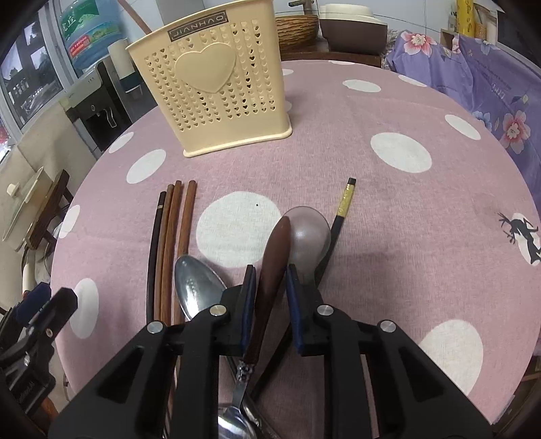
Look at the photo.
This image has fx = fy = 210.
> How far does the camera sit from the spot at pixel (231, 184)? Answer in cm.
18.9 cm
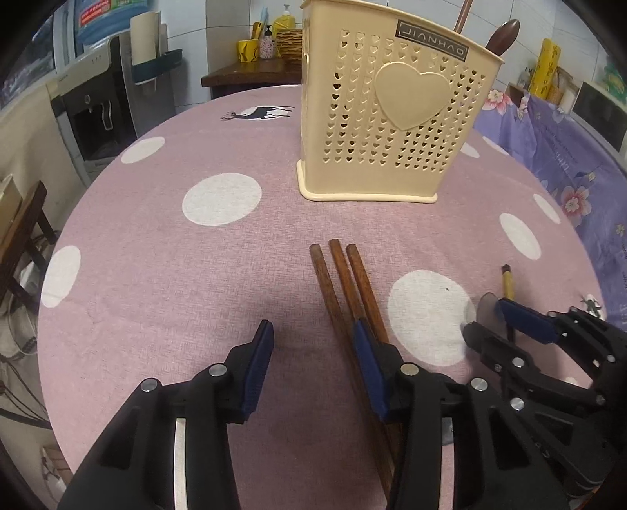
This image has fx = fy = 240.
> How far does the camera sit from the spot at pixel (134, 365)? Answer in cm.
10.6 cm
